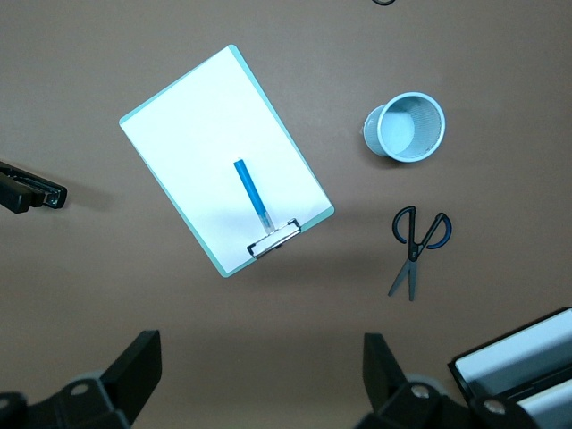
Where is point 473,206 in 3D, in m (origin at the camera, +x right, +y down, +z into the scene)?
(0.305, -0.015, 0.567)

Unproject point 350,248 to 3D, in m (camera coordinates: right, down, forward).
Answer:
(0.105, 0.054, 0.581)

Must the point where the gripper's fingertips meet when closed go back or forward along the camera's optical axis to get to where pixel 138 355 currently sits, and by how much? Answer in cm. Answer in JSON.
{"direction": "back", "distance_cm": 3.6}

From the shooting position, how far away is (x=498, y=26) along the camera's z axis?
52.0cm

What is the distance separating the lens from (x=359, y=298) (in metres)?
0.596

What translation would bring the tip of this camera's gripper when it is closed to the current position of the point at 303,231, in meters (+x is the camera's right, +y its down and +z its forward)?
(0.036, -0.033, 0.414)

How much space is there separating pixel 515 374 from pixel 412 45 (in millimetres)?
579

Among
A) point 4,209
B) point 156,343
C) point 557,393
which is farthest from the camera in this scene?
point 4,209

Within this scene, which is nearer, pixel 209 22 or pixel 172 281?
pixel 209 22

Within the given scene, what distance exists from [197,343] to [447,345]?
0.445m

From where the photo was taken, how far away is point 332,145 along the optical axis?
0.553 m

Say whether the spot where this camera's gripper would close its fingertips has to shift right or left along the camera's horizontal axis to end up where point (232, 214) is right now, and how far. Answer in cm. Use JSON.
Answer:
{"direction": "left", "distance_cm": 8.1}

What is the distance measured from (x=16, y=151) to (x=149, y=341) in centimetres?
59.5

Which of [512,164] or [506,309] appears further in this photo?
[506,309]

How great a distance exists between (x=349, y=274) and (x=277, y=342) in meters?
0.176

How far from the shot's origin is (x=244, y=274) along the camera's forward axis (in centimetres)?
59.1

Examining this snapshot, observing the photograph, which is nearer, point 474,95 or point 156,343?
point 156,343

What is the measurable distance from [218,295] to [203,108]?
0.312m

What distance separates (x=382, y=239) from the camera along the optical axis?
0.578 m

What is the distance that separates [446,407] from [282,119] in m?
0.497

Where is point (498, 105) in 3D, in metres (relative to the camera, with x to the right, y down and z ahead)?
(0.331, -0.175, 0.539)

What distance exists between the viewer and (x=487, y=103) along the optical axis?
539mm

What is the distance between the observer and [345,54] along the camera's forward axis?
530 millimetres

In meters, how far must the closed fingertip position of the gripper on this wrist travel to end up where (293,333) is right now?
0.469

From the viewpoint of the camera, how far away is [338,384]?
624 millimetres

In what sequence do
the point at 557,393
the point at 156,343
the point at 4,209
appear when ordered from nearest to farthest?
the point at 156,343 → the point at 557,393 → the point at 4,209

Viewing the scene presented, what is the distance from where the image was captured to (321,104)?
1.781ft
